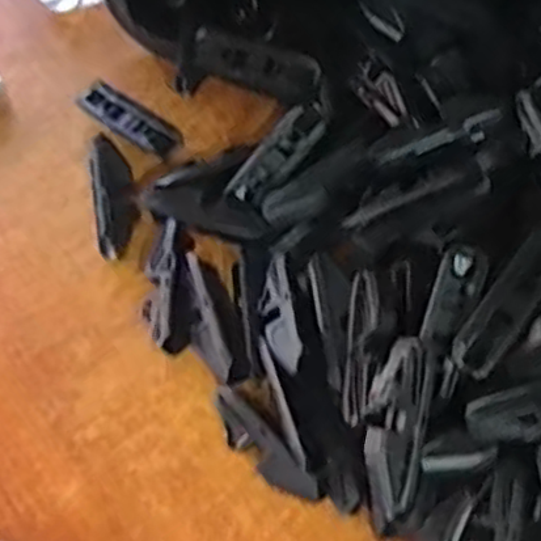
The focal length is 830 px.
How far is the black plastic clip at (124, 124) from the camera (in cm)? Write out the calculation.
Edge pixels: (84, 91), (176, 149)
True size ~ 6.2 cm
Apparent size = sqrt((176 - 84)**2 + (149 - 91)**2) = 109 px
Distance = focal length * true size / apparent size = 830 * 6.2 / 109 = 47.2 cm
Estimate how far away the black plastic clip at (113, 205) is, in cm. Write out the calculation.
Edge pixels: (103, 133), (118, 259)
True size ~ 7.1 cm
Apparent size = sqrt((118 - 103)**2 + (259 - 133)**2) = 127 px
Distance = focal length * true size / apparent size = 830 * 7.1 / 127 = 46.4 cm
